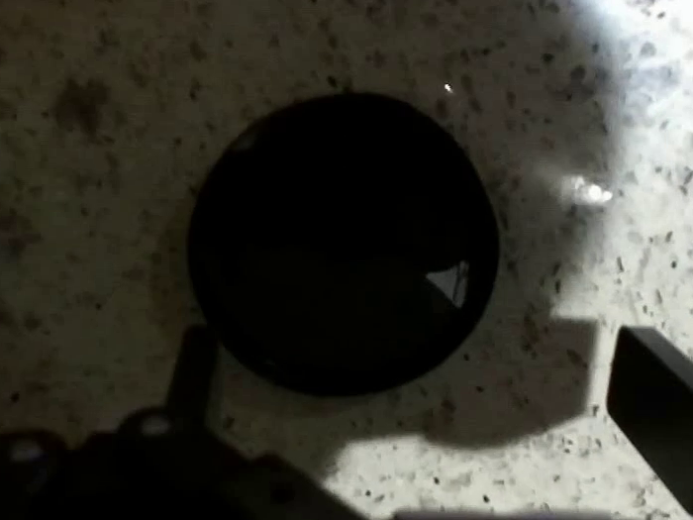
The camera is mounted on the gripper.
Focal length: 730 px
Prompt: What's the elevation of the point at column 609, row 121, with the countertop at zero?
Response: Approximately 0 mm.

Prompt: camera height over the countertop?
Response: Approximately 181 mm.

